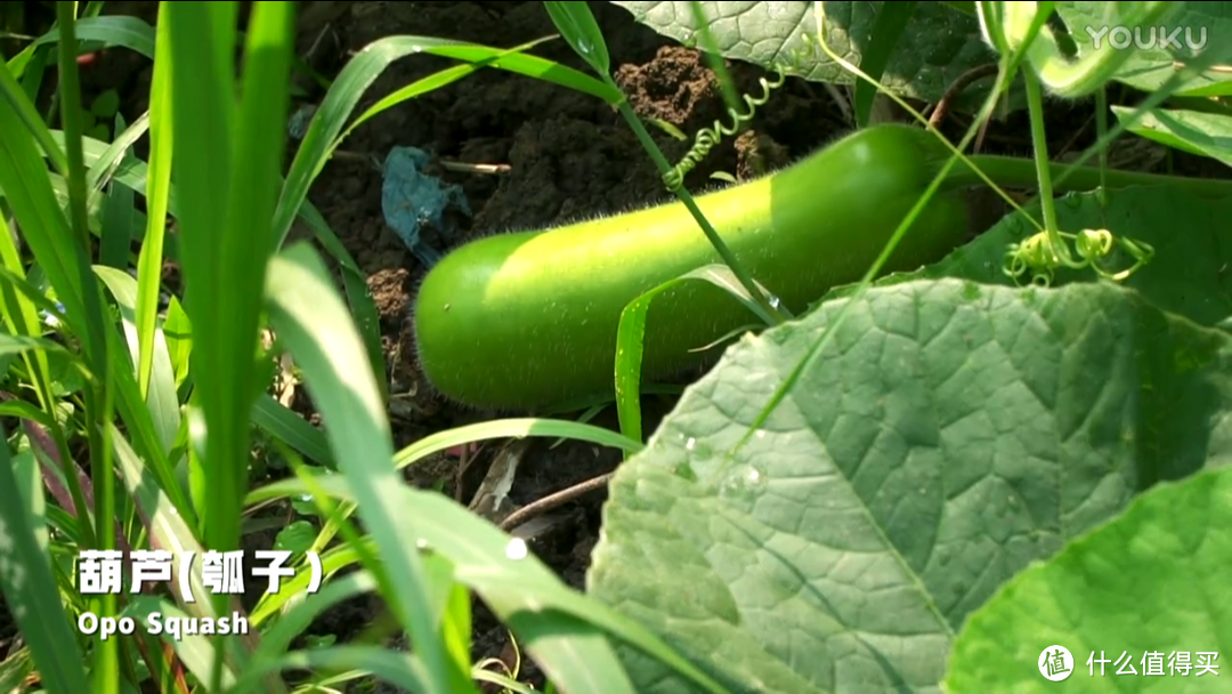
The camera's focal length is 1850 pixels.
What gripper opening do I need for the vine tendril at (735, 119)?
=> 0.009 metres
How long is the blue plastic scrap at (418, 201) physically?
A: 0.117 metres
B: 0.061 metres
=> B
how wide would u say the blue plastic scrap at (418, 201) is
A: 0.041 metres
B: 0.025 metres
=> A
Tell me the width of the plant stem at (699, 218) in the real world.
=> 0.004 metres
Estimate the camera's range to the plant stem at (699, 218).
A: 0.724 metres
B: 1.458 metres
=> A
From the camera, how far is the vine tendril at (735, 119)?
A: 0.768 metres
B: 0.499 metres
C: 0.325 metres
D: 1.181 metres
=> A
